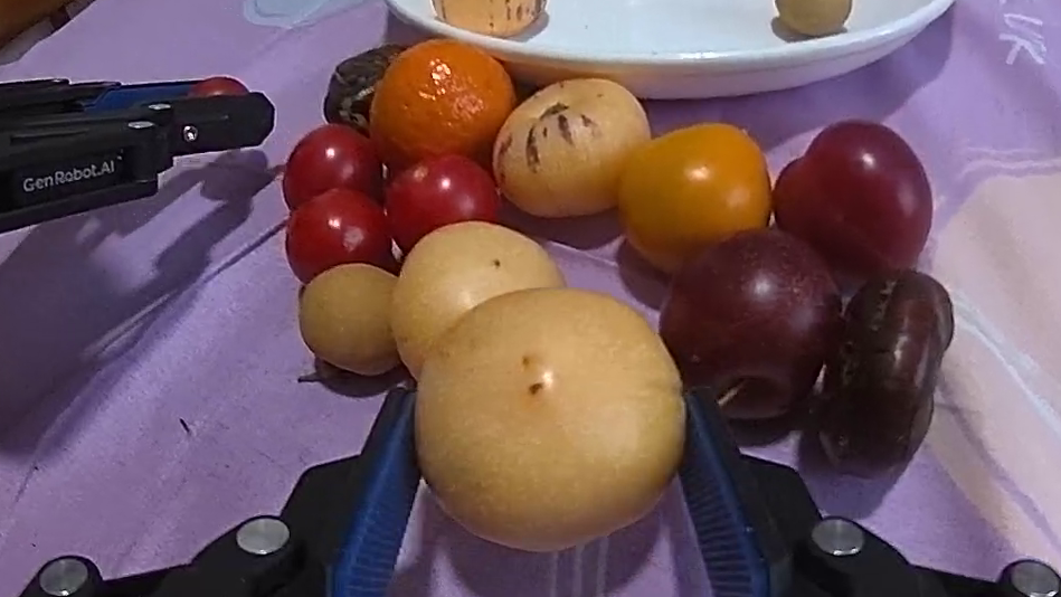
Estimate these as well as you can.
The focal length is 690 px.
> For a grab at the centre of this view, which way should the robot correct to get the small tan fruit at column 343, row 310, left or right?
left
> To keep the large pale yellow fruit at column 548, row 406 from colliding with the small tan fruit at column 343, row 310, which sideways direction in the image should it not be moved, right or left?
left
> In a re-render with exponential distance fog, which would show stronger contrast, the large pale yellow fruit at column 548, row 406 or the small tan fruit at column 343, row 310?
the large pale yellow fruit
